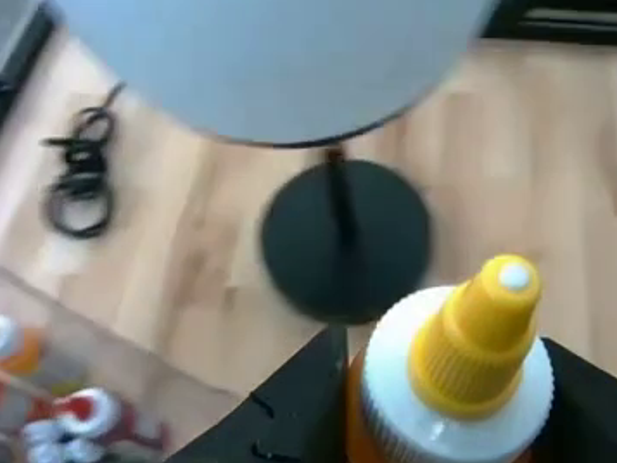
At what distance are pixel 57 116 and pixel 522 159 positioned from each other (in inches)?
18.72

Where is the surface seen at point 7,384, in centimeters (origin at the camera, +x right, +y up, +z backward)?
(-21.1, -10.9, -42.4)

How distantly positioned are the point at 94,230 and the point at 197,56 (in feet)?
1.119

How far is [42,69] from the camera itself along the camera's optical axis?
66.0cm

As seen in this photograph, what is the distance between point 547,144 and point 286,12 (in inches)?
15.15

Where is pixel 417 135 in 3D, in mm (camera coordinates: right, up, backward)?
(110, 95, -554)

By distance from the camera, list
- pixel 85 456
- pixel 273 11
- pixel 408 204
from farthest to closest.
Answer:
pixel 408 204, pixel 85 456, pixel 273 11

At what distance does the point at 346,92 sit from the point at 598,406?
7.43 inches

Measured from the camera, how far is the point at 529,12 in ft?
1.967

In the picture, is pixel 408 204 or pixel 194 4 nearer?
pixel 194 4

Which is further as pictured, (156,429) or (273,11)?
(156,429)

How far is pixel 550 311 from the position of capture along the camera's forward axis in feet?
1.459

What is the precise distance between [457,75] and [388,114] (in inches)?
15.05

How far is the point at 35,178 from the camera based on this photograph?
0.587 metres

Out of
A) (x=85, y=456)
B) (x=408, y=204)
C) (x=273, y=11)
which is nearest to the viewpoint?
(x=273, y=11)

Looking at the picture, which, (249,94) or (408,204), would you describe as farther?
(408,204)

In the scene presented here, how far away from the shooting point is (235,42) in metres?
0.236

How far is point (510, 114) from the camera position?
1.811 ft

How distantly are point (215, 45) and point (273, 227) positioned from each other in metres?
0.263

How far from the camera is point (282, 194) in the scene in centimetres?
50.6

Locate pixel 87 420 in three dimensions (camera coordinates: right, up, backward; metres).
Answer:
(-0.133, -0.116, -0.356)

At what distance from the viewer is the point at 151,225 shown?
543 millimetres

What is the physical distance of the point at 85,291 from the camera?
1.698 feet
